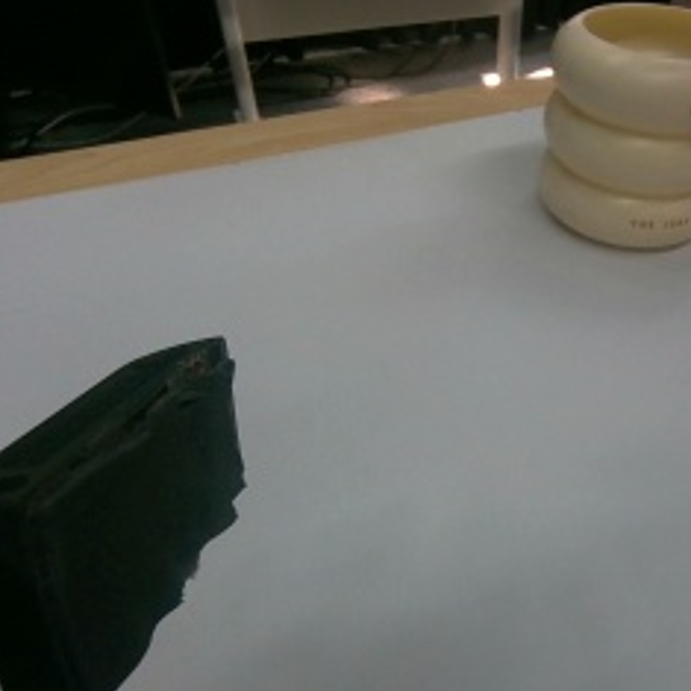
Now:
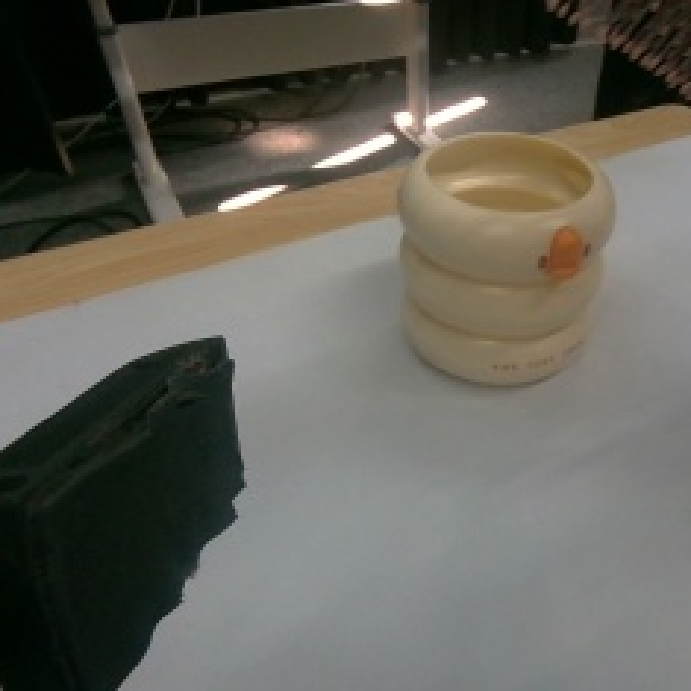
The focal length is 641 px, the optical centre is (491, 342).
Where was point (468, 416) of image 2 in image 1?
[602, 272]
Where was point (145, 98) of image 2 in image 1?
[250, 49]
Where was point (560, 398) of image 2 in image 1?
[690, 265]
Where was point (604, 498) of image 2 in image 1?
out of view
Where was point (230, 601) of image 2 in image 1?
[392, 394]
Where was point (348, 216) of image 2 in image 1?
[472, 116]
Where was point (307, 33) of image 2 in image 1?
out of view
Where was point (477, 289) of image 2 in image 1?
[625, 140]
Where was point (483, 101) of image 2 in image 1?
hidden
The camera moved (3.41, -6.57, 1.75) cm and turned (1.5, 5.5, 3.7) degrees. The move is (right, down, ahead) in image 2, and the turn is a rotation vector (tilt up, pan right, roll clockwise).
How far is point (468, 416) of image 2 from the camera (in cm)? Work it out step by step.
In image 1: (602, 272)
Lens distortion: small
Corrected for the turn = (602, 272) rotated by (-1.5, -5.5, -3.7) degrees = (535, 285)
Parallax in y = 285 − 416 = -131 px
Pixels from centre = 285 − 342 = -57 px
Depth = (focal length × move down − pixels from centre × move ahead) ÷ parallax = (641 × (-6.57) − (-57) × 1.75) ÷ (-131) = (-4211.37 − (-99.75)) ÷ (-131) = -4111.62 ÷ (-131) = 31.4 cm
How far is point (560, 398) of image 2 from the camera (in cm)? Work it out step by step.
In image 1: (690, 265)
Lens distortion: small
Corrected for the turn = (690, 265) rotated by (-1.5, -5.5, -3.7) degrees = (619, 273)
Parallax in y = 273 − 398 = -125 px
Pixels from centre = 273 − 342 = -69 px
Depth = (focal length × move down − pixels from centre × move ahead) ÷ parallax = (641 × (-6.57) − (-69) × 1.75) ÷ (-125) = (-4211.37 − (-120.75)) ÷ (-125) = -4090.62 ÷ (-125) = 32.7 cm
